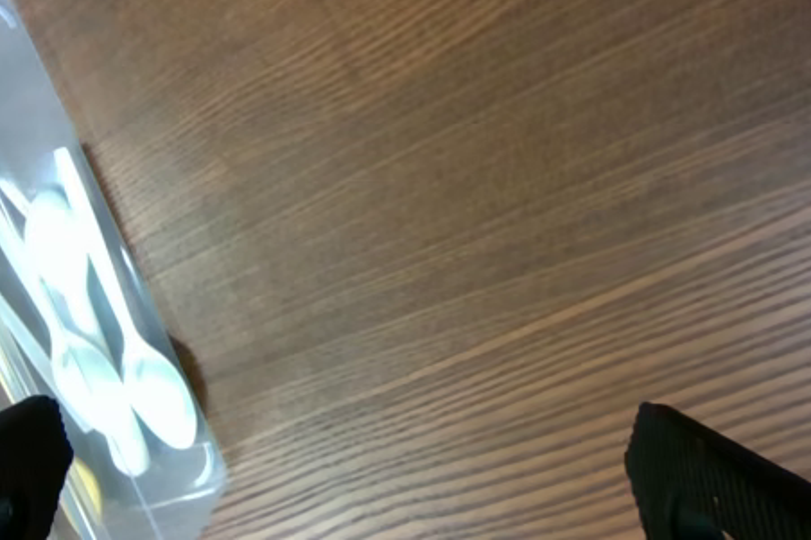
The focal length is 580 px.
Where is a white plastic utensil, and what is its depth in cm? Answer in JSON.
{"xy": [155, 381], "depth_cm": 30.7}
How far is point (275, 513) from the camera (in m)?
0.31
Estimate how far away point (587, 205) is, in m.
0.24
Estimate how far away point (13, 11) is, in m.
0.29
